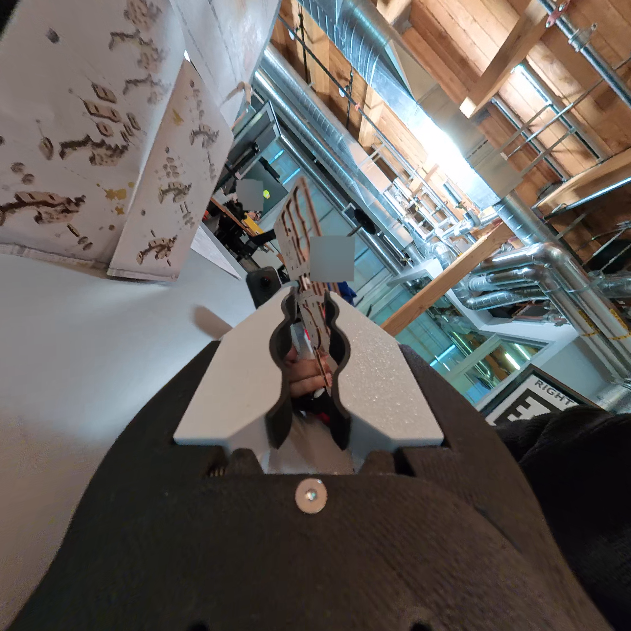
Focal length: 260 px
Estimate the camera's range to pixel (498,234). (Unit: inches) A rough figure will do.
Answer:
115 inches.
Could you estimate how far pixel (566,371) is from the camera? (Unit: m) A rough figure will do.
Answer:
2.71 metres.
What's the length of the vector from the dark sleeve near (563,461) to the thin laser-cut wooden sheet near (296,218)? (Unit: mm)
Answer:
395 millimetres.
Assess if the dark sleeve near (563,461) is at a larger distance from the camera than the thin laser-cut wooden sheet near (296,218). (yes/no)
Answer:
Yes.
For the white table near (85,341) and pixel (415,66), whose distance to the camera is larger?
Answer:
Pixel (415,66).
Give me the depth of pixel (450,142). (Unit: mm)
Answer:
2402 millimetres.
